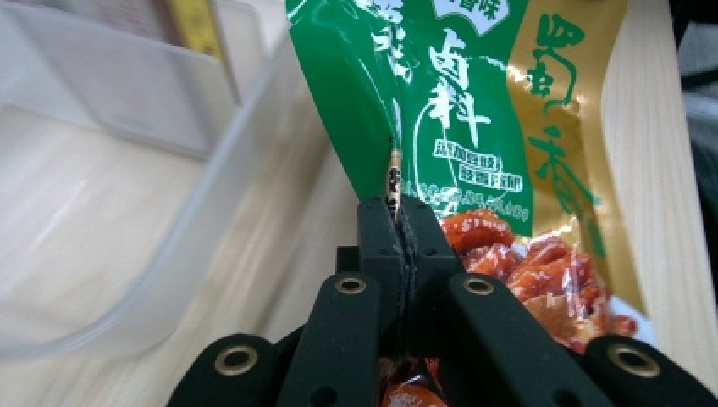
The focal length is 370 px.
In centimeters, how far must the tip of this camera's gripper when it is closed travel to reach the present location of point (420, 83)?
5.2

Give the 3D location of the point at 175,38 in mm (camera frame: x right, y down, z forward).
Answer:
(-55, -49, 109)

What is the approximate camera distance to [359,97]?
0.349 ft

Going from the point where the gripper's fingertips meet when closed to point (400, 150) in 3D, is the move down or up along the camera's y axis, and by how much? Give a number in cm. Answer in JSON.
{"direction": "up", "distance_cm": 2.4}

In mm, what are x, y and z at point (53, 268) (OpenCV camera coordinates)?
(-115, 24, 137)

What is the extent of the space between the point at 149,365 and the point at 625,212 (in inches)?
8.35

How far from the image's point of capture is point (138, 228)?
148mm

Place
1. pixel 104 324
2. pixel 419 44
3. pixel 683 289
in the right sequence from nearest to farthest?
pixel 104 324 → pixel 419 44 → pixel 683 289

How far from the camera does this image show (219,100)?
124 millimetres

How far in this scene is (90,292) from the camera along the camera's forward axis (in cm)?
13.4

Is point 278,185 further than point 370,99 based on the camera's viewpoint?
Yes

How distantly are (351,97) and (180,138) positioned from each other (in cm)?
8.4

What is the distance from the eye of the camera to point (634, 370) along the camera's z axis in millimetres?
54

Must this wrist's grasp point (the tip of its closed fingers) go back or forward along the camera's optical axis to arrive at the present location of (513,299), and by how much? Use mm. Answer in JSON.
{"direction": "back", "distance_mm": 47}

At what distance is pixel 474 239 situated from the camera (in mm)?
111

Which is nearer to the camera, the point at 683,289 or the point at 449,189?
the point at 449,189

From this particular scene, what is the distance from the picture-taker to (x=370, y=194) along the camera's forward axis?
12.0 cm

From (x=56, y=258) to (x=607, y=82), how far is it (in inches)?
11.56

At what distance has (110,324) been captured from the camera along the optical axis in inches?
3.26

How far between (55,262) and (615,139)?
0.879 feet

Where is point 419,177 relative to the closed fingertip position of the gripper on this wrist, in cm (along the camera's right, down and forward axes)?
(1.0, -1.6, 0.4)

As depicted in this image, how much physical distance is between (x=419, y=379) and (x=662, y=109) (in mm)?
230

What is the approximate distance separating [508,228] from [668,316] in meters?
0.095

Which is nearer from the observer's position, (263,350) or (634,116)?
(263,350)

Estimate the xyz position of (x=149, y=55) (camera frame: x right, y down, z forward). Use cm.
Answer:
(-6.5, -4.6, 11.4)

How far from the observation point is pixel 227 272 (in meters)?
0.143

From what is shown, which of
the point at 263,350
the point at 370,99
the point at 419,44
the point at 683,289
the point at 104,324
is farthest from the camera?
the point at 683,289
